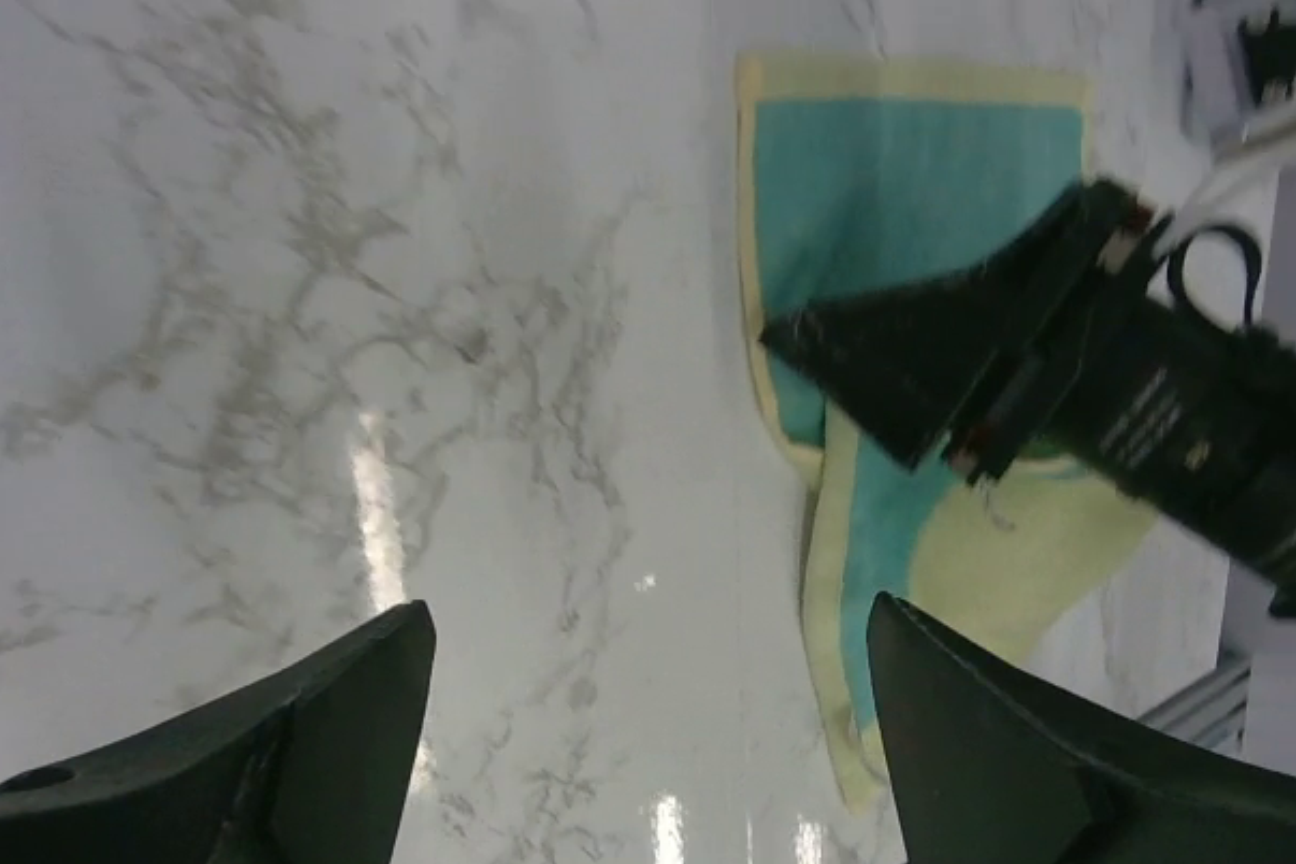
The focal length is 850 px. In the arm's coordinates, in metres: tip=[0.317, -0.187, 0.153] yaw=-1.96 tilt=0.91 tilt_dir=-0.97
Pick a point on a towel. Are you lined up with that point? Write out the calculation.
Towel: pixel (884, 170)
Spot straight below the gripper: (388, 518)
Gap right in the image: about 0.220 m
Gap up in the image: about 0.132 m
Image right, in the arm's axes = (cos(yaw), sin(yaw)) = (cos(-1.96), sin(-1.96)) = (-0.379, -0.925)
Image up, in the arm's axes = (-sin(yaw), cos(yaw)) = (0.925, -0.379)
Move = gap right * image right + gap up * image up = 0.220 * (-0.379, -0.925) + 0.132 * (0.925, -0.379) = (0.039, -0.254) m
Goal = tip + move = (0.317, -0.187) + (0.039, -0.254) = (0.356, -0.441) m
Length of the move = sqrt(0.039^2 + (-0.254)^2) = 0.257 m
Lined up (within 0.02 m)? 0.257 >= 0.02, so no
